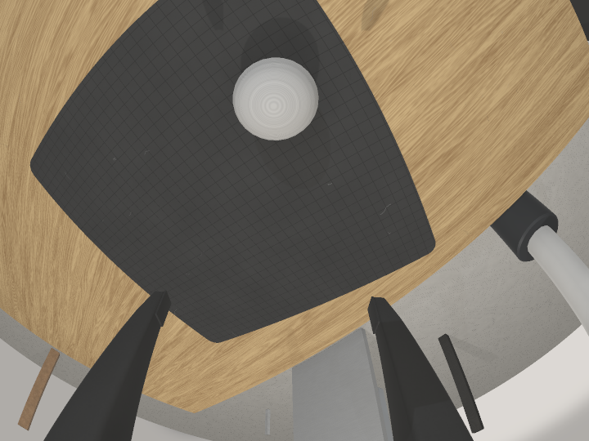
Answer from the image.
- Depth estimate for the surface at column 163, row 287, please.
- 36.2 centimetres.
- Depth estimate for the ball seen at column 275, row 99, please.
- 17.6 centimetres.
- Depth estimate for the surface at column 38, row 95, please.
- 20.7 centimetres.
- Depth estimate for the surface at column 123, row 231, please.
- 30.9 centimetres.
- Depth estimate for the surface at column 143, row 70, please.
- 21.2 centimetres.
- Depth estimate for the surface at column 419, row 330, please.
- 172.8 centimetres.
